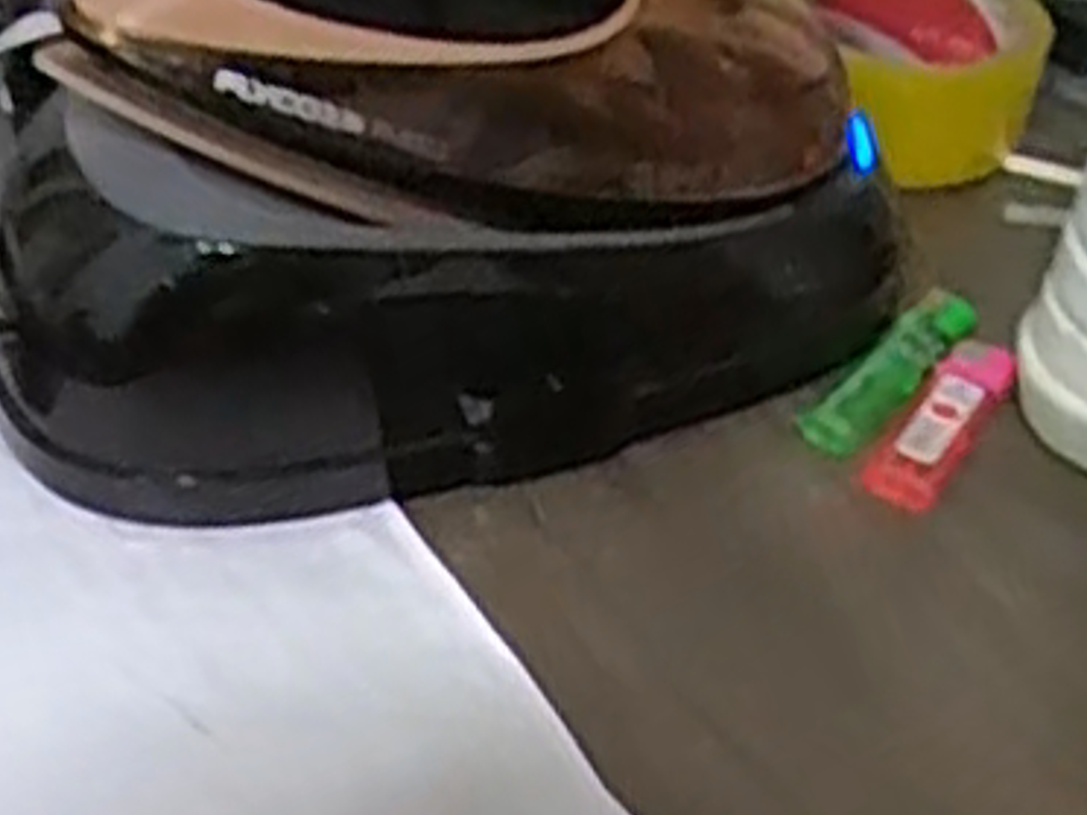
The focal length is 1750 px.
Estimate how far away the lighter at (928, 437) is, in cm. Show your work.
Edge pixels: (992, 344), (885, 504)
True size ≈ 6.0 cm
Apparent size = √((992 − 885)² + (504 − 344)²) = 192 px
Distance = focal length × true size ÷ apparent size = 1750 × 6.0 ÷ 192 = 54.7 cm
